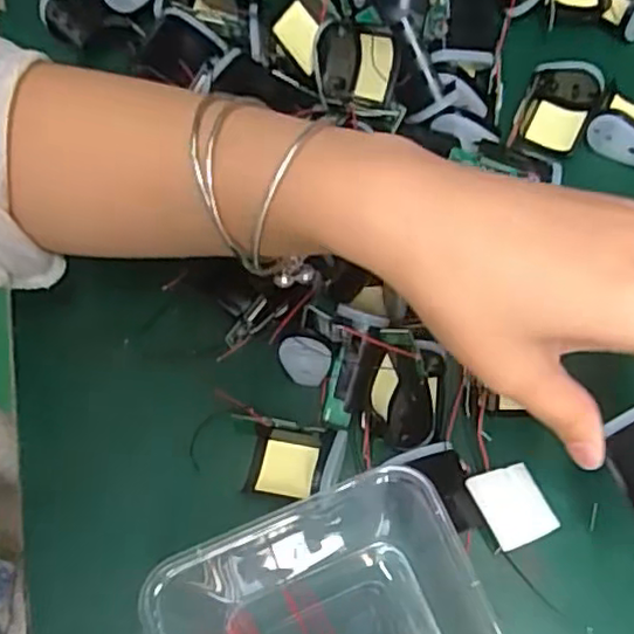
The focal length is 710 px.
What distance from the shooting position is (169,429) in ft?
1.079

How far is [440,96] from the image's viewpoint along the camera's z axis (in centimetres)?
35.3

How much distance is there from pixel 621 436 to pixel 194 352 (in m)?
0.198

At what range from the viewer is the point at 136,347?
0.350 m

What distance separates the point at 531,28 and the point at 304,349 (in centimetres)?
22.2

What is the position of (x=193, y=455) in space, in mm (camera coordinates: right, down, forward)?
(-54, 64, 322)

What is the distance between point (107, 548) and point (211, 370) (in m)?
0.092

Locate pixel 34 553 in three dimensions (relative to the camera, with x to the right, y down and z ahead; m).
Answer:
(-0.120, 0.103, 0.306)

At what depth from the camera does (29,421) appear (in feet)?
1.140

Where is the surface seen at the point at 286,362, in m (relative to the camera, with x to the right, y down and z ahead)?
(-0.012, 0.022, 0.318)

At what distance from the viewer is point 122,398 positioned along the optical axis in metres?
0.342

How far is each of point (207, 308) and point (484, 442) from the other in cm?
14.2

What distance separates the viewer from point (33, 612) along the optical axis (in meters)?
0.293

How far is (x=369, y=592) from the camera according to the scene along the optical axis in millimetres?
282

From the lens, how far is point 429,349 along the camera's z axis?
0.312 m

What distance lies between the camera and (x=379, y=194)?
0.725ft

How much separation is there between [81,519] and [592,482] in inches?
8.79

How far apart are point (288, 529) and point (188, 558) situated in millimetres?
58
